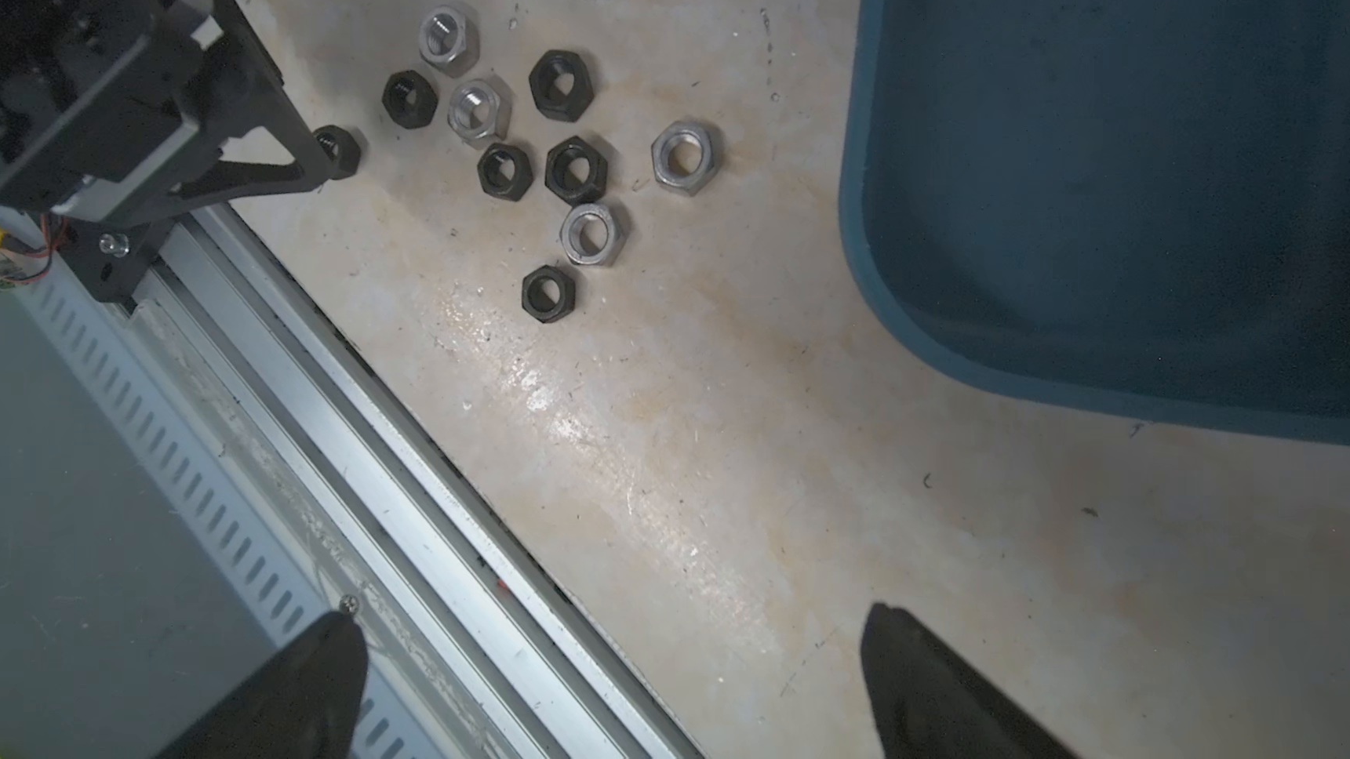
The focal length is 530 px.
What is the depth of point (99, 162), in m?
0.145
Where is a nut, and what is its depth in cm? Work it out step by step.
Position in the image: (560, 84)
Opposite edges: (531, 93), (590, 79)
Span in pixels = √((590 − 531)² + (93 − 79)²) = 61 px
Real span ≈ 2.6 cm
Depth = focal length × real span ÷ span in pixels = 530 × 2.6 ÷ 61 = 22.6 cm
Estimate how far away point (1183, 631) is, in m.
0.175
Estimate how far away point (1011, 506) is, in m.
0.188
